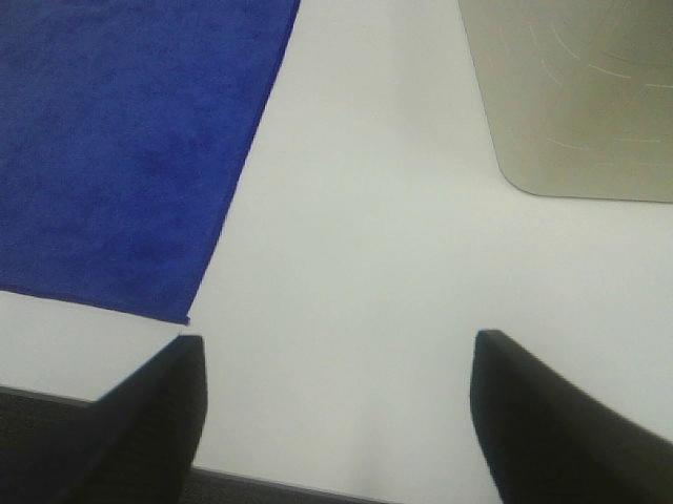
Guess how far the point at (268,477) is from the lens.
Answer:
About 302mm
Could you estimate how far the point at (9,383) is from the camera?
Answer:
About 318mm
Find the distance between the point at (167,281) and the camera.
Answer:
About 362mm
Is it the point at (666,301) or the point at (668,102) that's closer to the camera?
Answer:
The point at (668,102)
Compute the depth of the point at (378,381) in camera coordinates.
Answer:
About 335mm
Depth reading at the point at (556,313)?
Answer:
About 355mm
